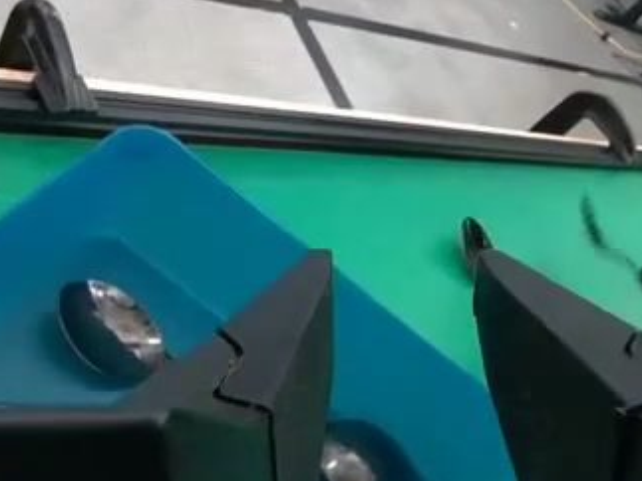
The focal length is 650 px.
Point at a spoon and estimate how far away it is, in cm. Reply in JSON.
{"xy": [112, 332], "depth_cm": 26.2}
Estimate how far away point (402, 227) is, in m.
0.443
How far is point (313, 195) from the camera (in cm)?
41.3
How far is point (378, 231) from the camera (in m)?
0.427
